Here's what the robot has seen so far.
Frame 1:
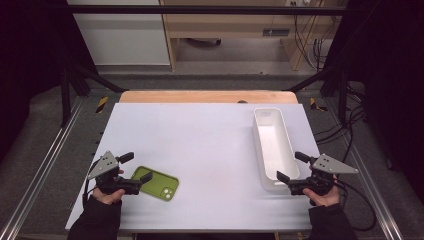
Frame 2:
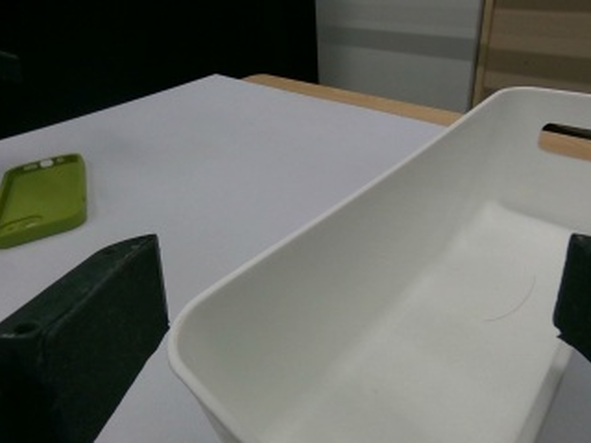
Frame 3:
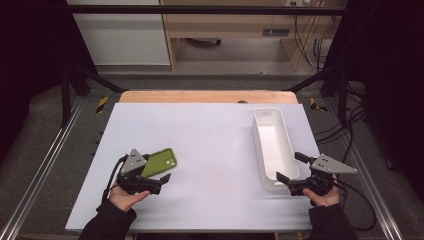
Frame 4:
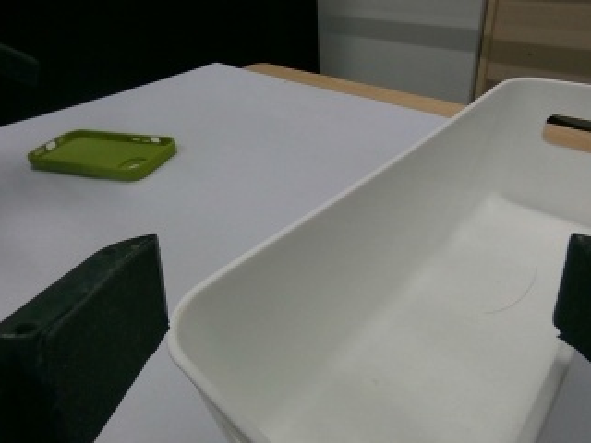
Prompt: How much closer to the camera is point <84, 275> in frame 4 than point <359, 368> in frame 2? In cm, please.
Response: 13 cm.

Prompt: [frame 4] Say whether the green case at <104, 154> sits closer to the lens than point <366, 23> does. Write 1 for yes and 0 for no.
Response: 1

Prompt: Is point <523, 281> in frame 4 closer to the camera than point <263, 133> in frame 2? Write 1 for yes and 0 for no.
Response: 1

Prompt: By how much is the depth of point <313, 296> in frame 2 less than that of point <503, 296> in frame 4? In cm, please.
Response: 5 cm.

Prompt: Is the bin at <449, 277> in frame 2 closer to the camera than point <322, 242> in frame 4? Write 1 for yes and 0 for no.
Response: 0

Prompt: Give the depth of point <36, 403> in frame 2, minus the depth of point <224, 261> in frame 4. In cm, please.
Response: -23 cm.

